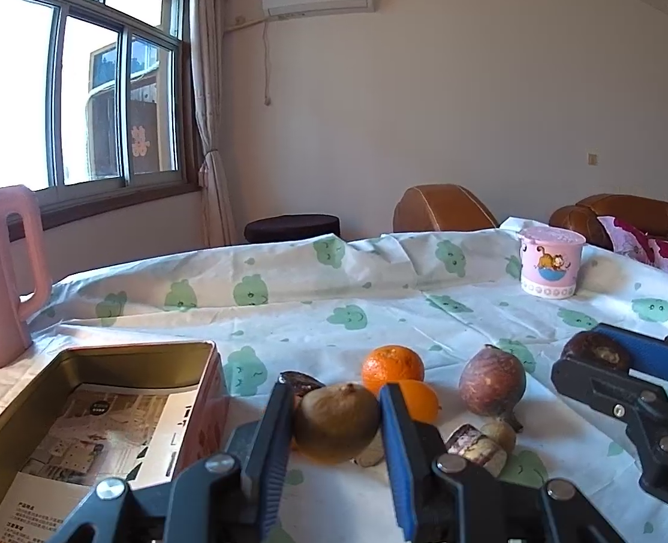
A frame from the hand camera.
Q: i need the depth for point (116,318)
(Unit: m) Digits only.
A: 0.39
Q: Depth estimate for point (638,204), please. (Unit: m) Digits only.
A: 2.08
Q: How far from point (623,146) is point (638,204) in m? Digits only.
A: 0.51
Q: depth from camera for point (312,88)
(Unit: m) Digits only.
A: 2.39
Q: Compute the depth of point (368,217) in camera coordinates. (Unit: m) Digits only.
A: 2.60
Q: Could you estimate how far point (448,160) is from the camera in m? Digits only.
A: 2.43
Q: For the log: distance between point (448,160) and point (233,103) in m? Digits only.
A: 1.61
